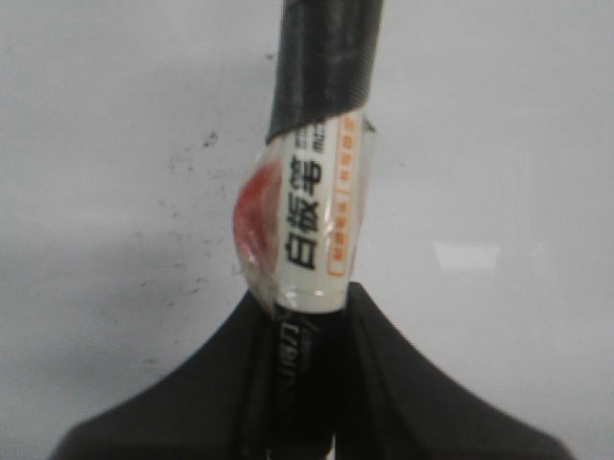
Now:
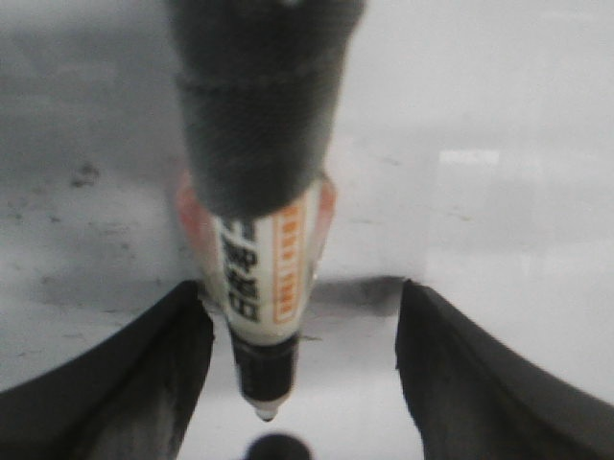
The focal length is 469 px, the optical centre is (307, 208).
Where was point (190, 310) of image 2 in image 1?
on the gripper
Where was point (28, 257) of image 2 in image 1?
[170, 196]
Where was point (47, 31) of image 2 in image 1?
[209, 65]
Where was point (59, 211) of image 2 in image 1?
[194, 163]
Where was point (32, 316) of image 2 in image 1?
[160, 246]
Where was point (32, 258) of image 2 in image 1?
[172, 197]
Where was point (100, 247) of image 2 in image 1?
[209, 188]
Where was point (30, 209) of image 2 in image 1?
[180, 161]
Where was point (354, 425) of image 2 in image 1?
hidden
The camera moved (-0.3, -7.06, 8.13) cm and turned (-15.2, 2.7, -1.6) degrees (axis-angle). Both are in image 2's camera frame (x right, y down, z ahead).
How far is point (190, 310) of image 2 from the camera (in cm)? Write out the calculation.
Same point in image 1: it moves with the camera, so can't triangulate
Depth ≈ 10.6 cm
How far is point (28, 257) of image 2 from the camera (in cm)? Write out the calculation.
Same point in image 1: (170, 196)
Lens distortion: small
Corrected for the turn = (170, 196) rotated by (15.2, -2.7, 1.6) degrees = (141, 62)
Shift in y = 62 − 257 = -195 px
Pixels from centre = 62 − 208 = -146 px
Depth = (focal length × move down − pixels from centre × move ahead) ÷ shift = (469 × (-7.06) − (-146) × 8.13) ÷ (-195) = (-3311.14 − (-1186.98)) ÷ (-195) = -2124.16 ÷ (-195) = 10.9 cm
